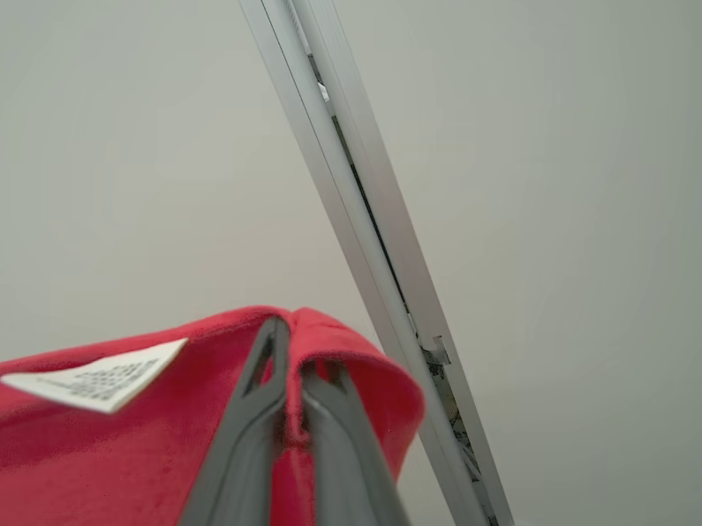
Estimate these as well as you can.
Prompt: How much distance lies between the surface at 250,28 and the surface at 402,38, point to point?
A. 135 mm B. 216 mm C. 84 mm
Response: A

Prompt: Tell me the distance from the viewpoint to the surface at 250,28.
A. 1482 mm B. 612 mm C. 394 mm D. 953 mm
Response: C

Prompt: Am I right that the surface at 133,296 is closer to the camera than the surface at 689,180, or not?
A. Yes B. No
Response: B

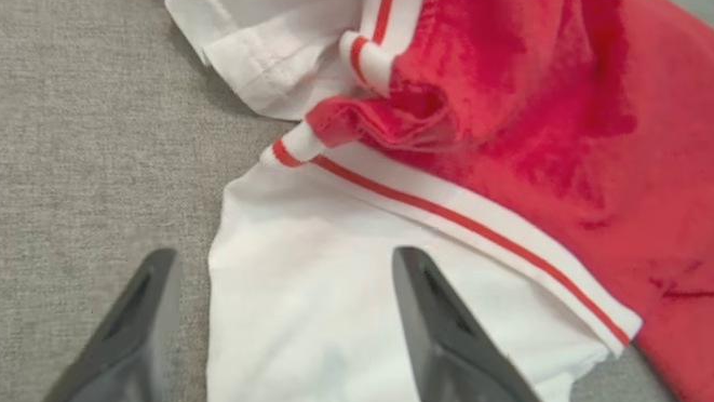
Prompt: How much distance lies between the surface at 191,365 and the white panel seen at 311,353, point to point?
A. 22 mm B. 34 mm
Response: B

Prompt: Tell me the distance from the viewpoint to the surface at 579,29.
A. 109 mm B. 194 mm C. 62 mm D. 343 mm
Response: B

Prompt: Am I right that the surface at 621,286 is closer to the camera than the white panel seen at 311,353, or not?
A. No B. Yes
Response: A

